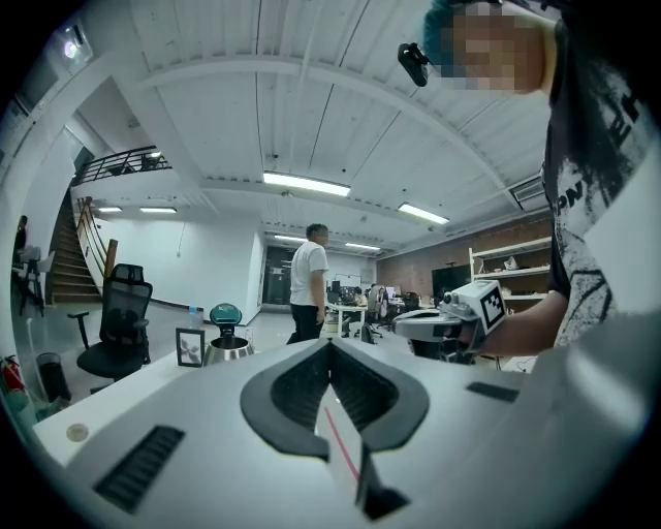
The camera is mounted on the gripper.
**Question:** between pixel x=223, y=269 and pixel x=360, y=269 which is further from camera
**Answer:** pixel x=360, y=269

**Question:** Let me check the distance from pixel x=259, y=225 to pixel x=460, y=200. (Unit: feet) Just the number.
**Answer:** 15.6

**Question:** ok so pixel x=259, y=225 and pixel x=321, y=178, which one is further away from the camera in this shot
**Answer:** pixel x=259, y=225

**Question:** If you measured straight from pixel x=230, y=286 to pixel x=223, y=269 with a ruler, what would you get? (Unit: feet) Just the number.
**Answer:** 1.5

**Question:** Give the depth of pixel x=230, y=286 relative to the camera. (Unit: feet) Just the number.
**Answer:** 10.8

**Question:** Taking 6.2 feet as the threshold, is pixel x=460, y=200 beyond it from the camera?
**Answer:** Yep.

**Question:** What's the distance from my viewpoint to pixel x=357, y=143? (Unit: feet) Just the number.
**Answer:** 5.5

